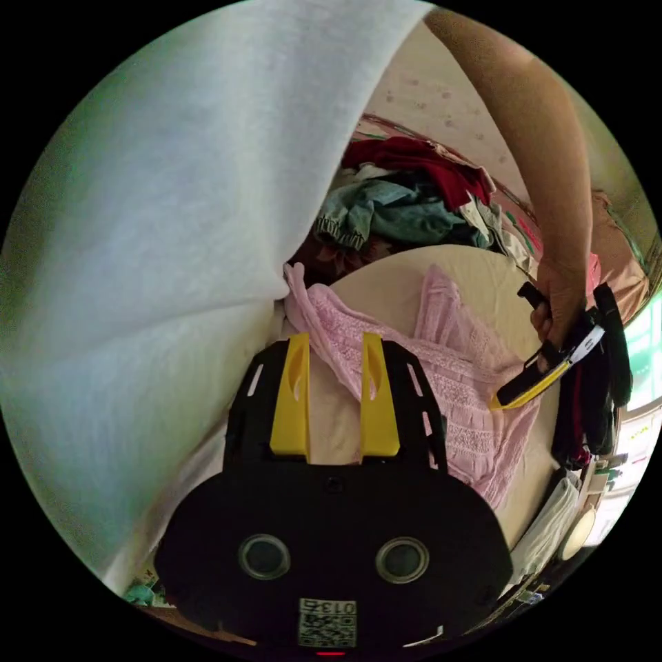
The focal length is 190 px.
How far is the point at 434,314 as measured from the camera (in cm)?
24.0

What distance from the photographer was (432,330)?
0.234 metres
